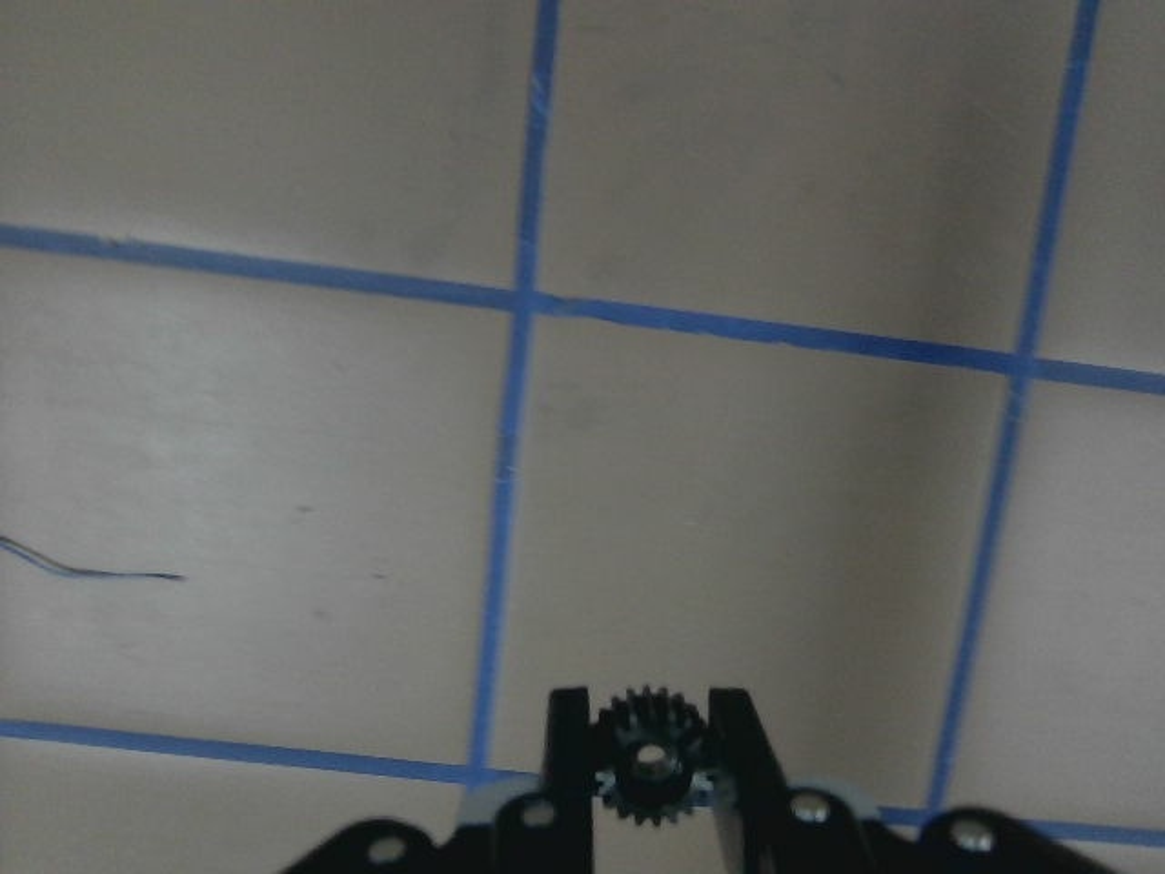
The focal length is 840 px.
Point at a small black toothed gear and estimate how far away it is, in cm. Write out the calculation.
Pixel: (652, 778)
Edge pixels: (651, 689), (655, 823)
Size in the image = sqrt((655 - 651)**2 + (823 - 689)**2) = 134 px
Real size ~ 2.5 cm
Distance = focal length * real size / size in the image = 840 * 2.5 / 134 = 15.7 cm
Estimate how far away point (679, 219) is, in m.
0.385
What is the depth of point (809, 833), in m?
0.108
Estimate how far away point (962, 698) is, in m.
0.432
